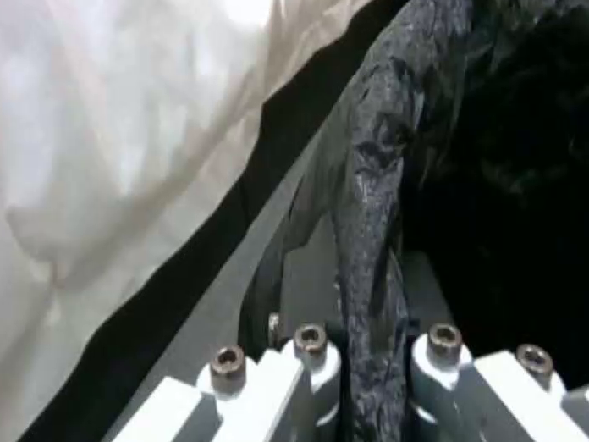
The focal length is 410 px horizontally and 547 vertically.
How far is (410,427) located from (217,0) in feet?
0.848

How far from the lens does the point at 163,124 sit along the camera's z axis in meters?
0.268

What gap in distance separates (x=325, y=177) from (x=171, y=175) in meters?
0.182

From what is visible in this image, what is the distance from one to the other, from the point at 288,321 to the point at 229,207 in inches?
14.86

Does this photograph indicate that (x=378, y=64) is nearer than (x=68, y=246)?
Yes

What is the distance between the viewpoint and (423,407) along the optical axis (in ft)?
0.298

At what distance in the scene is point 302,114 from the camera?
617mm

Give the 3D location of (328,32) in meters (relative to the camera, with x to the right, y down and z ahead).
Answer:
(0.047, -0.191, 0.561)

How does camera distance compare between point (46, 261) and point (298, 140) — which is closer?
point (46, 261)

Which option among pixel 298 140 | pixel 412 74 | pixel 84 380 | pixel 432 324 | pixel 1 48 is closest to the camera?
pixel 432 324

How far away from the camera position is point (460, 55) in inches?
5.27

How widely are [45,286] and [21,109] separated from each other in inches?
2.87

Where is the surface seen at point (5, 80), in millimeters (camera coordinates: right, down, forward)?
(-124, -45, 182)

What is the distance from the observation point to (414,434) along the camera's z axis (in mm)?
92

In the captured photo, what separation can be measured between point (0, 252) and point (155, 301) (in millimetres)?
181

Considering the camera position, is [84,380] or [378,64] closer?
[378,64]

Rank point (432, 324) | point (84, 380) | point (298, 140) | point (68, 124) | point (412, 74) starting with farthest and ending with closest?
point (298, 140)
point (84, 380)
point (68, 124)
point (412, 74)
point (432, 324)

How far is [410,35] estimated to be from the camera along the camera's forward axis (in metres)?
0.125

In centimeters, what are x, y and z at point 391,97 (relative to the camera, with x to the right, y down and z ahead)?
(2.8, -2.6, 11.6)

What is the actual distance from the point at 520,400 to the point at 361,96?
0.242ft

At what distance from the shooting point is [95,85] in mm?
220

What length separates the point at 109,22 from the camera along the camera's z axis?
0.220m

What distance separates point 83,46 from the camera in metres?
0.210
